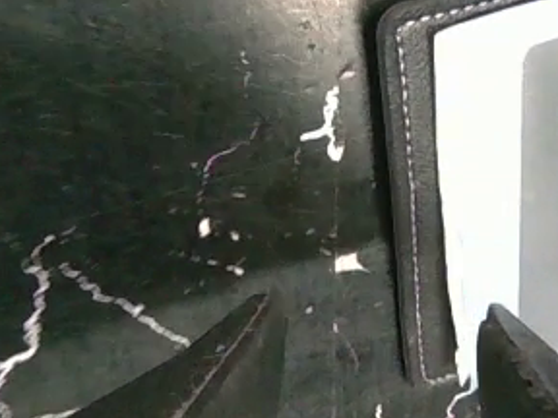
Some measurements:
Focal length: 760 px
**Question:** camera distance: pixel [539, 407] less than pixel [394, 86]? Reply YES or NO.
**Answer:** YES.

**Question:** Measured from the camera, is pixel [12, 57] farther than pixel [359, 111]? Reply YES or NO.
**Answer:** NO.

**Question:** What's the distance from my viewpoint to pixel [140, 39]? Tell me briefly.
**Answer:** Somewhere near 0.130 m.

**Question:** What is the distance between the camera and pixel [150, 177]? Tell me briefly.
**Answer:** Pixel [150, 177] sits about 0.144 m away.

